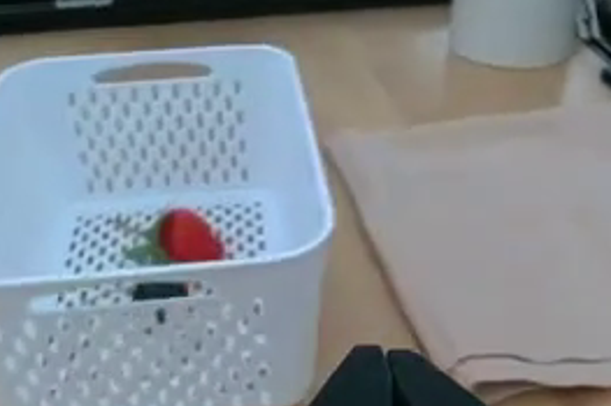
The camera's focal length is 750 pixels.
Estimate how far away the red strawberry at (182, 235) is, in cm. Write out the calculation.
True size ≈ 2.8 cm
Edge pixels: (156, 235), (217, 235)
Size in the image = 217 − 156 = 61 px
Distance from the camera = focal length × true size ÷ size in the image = 750 × 2.8 ÷ 61 = 34.4 cm
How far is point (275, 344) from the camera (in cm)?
26.8
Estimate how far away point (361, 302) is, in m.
0.35
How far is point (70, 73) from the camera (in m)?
0.38
